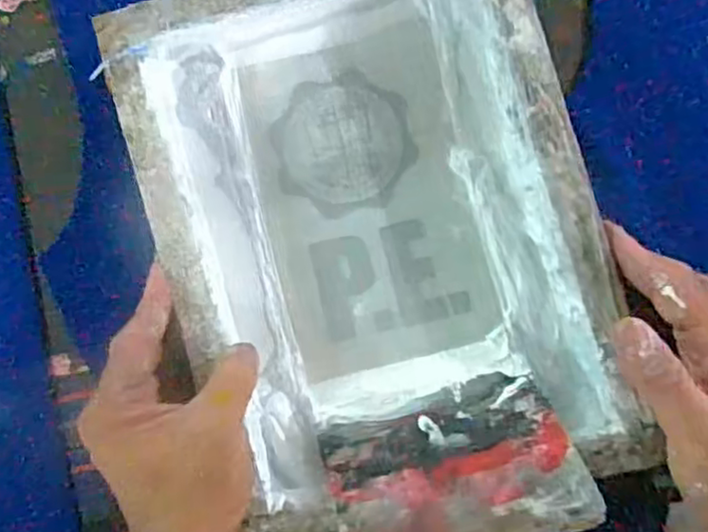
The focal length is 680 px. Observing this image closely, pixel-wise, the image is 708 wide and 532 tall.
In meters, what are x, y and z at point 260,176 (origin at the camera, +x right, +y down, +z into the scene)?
(-0.059, -0.057, 0.424)

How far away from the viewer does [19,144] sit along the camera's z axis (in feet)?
1.419

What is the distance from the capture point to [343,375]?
0.420 metres

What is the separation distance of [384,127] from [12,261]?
266 mm

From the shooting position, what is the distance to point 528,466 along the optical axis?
1.187 feet

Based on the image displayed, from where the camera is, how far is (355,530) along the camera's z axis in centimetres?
34.7

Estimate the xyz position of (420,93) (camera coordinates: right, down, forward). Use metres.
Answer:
(0.040, -0.107, 0.428)

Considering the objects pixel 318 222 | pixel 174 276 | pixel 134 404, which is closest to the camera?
pixel 134 404

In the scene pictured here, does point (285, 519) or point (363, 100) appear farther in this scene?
point (363, 100)

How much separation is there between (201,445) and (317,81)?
228mm

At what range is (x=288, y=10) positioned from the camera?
39.3 centimetres

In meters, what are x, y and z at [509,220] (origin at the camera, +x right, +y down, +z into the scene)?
(0.091, -0.028, 0.424)

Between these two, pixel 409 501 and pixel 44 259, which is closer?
pixel 409 501

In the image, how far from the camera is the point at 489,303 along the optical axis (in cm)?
42.6

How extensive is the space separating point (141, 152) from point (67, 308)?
125 millimetres

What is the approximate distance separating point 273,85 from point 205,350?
6.70 inches

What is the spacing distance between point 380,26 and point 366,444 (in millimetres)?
249

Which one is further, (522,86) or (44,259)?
(44,259)

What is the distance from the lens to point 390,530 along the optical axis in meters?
0.343

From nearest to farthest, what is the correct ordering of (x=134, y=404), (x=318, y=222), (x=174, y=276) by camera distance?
(x=134, y=404), (x=174, y=276), (x=318, y=222)

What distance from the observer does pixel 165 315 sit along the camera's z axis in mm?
372

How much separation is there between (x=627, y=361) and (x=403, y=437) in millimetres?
119

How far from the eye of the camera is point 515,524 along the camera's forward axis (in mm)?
340
